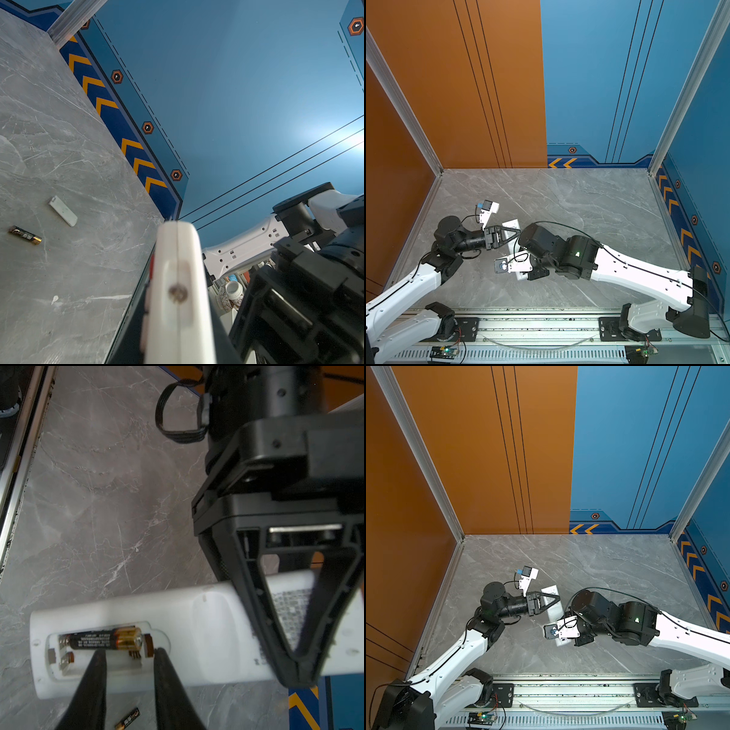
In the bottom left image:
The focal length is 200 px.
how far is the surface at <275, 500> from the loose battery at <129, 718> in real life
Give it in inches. 14.6
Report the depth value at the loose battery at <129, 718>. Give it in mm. 318
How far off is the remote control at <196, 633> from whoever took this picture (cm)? 11.2
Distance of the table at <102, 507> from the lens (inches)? 13.0
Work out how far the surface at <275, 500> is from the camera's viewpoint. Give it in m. 0.097
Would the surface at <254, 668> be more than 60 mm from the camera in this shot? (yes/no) Yes
